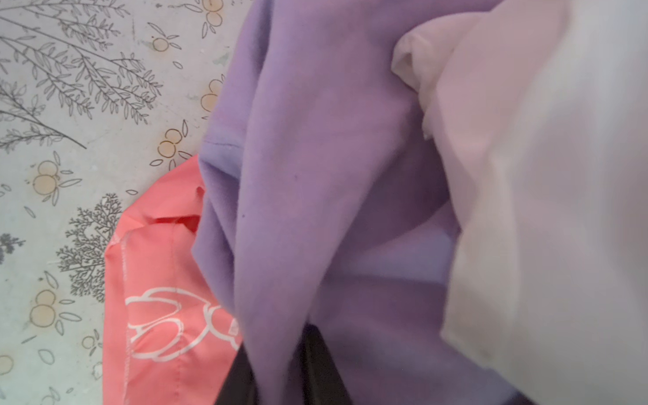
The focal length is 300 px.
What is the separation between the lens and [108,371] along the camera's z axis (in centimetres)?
11.7

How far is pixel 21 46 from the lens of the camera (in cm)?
13.0

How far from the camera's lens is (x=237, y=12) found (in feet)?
0.577

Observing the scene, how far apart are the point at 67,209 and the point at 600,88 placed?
202 mm

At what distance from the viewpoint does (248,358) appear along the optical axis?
0.077m

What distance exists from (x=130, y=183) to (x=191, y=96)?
0.058m

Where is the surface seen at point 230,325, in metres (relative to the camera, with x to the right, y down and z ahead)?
(-0.036, 0.044, 0.114)

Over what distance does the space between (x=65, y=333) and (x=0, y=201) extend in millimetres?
69

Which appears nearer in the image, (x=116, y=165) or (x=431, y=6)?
(x=431, y=6)

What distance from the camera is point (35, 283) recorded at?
0.131 m

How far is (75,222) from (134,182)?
0.109ft

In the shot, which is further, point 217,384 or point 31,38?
point 31,38

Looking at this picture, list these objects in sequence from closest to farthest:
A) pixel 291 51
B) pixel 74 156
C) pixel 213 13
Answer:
pixel 291 51, pixel 74 156, pixel 213 13

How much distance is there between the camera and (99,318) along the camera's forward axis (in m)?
0.141

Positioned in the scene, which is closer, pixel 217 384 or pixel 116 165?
pixel 217 384

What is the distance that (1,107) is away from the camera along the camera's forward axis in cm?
12.6

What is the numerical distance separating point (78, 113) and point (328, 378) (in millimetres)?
169

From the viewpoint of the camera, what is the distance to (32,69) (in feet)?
0.432

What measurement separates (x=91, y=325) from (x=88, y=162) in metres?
0.078

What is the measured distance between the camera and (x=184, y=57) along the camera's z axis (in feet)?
0.531

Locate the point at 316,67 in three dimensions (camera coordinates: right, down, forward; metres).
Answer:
(-0.003, -0.043, 0.097)

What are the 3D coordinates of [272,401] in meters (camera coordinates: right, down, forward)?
(-0.014, 0.046, 0.078)

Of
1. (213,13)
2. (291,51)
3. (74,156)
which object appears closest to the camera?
(291,51)
